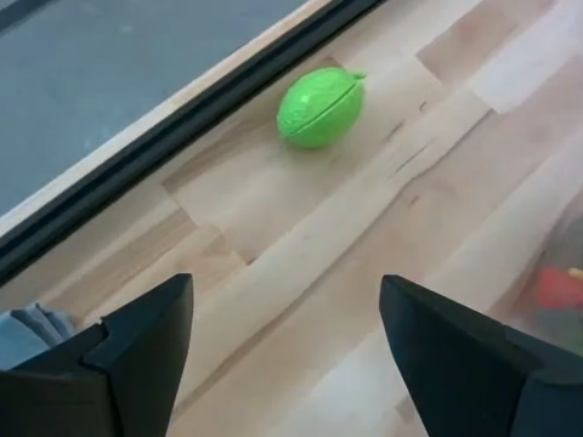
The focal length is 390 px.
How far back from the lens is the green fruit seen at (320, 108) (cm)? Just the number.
25.7
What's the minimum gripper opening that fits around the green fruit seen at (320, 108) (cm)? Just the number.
5.1
